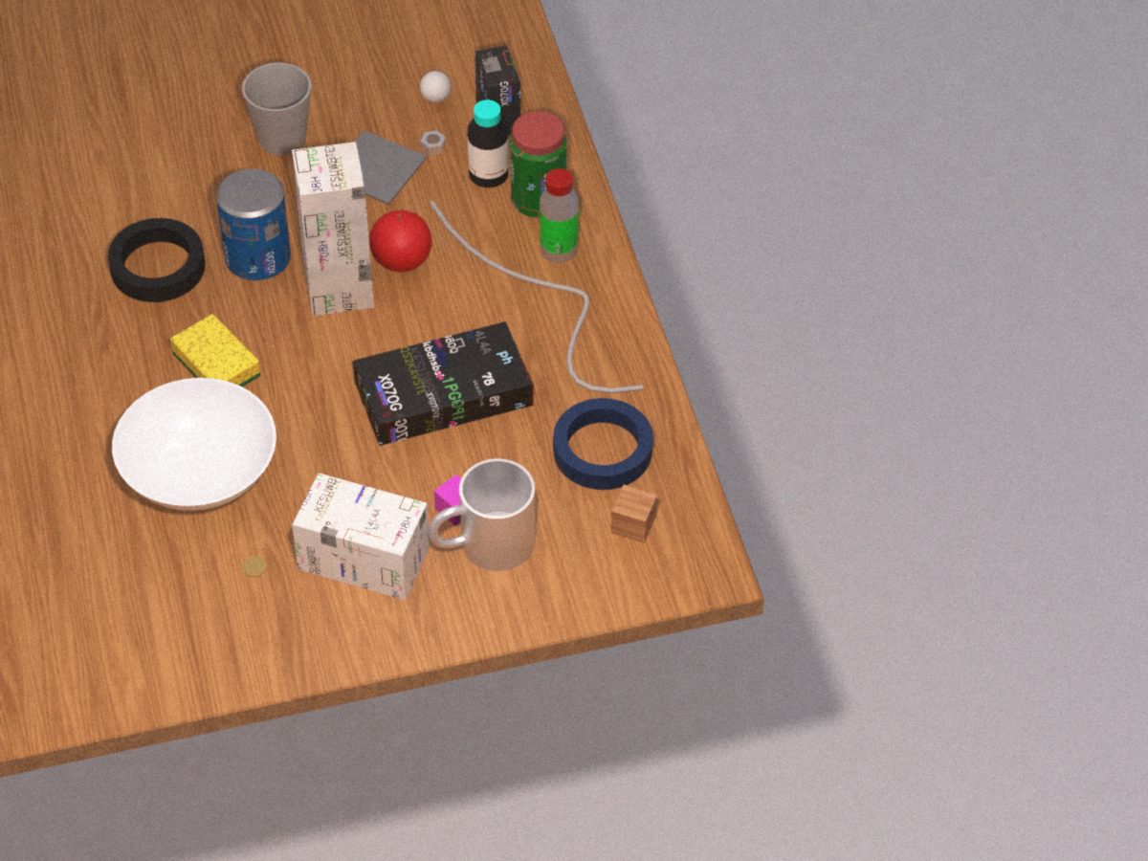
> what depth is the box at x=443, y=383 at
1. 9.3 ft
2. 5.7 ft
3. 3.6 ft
1.
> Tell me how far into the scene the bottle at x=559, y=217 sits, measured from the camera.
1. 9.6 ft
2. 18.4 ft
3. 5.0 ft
1.
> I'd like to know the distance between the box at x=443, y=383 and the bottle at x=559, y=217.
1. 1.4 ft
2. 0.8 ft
2.
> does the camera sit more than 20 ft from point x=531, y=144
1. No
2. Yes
1.
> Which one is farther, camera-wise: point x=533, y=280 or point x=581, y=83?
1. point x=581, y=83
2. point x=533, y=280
1.
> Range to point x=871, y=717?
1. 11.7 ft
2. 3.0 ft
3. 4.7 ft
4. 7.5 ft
1.
